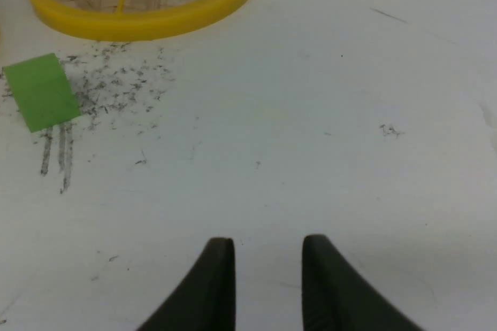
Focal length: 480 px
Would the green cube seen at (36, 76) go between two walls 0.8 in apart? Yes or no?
no
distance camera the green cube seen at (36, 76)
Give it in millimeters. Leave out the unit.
301
